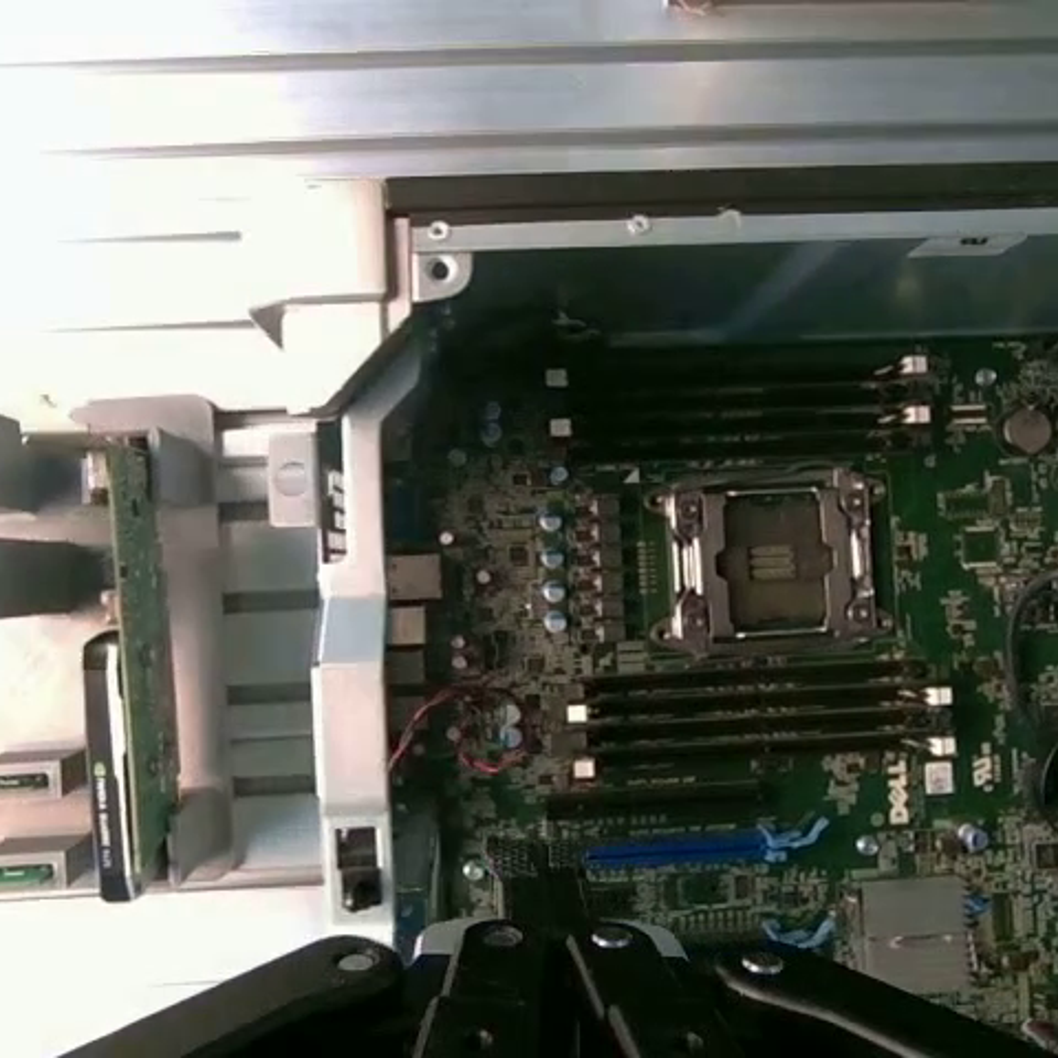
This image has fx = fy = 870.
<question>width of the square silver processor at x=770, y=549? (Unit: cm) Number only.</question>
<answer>8.4</answer>
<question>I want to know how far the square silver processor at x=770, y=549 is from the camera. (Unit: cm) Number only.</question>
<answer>36.2</answer>
